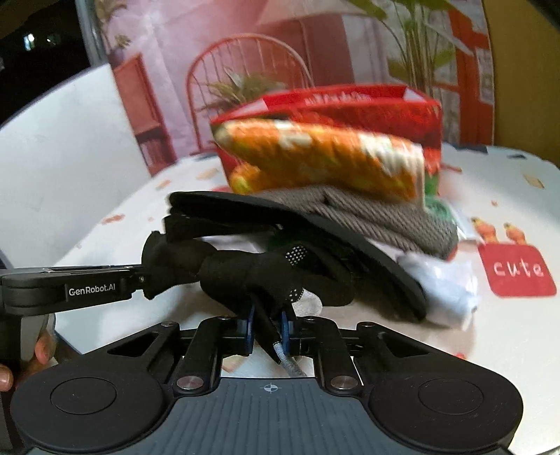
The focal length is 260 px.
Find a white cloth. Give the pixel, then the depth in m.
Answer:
(441, 284), 0.154 m

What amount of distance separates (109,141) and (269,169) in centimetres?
114.3

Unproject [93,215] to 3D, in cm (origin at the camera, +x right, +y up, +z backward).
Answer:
(-85.4, 13.8, -105.4)

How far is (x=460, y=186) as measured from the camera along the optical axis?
0.314 m

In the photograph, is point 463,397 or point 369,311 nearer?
point 463,397

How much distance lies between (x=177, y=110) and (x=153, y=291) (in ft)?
2.685

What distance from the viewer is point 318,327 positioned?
0.087 meters

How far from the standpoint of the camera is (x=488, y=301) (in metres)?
0.169

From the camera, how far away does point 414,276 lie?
0.170 meters

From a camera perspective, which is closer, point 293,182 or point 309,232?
point 309,232

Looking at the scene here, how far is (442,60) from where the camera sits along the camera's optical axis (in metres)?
0.427

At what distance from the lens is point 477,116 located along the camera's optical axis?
0.468 metres

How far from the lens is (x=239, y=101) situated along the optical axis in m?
0.716

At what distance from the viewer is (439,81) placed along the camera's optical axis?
467 mm

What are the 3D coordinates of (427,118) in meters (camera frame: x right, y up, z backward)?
(0.184, 0.148, -0.241)

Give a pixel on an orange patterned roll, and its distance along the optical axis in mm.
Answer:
[326,161], 188 mm

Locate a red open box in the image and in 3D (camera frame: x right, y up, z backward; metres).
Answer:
(368, 112), at (0.115, 0.155, -0.265)

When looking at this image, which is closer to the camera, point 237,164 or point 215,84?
point 237,164

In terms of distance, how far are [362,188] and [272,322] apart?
133 millimetres

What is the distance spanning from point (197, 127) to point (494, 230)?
2.881 feet
